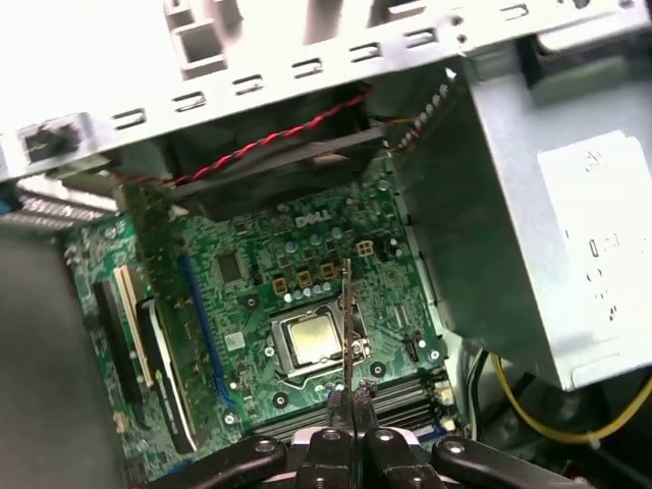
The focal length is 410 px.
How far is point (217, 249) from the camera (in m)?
0.298
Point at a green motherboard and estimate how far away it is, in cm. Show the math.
Pixel: (246, 287)
Opposite edges: (93, 346), (413, 251)
Size in the image = sqrt((413 - 93)^2 + (346 - 251)^2) = 334 px
Real size: about 24.5 cm
Distance = focal length * real size / size in the image = 410 * 24.5 / 334 = 30.1 cm
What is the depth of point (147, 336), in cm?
22.7
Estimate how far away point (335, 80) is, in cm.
14.5
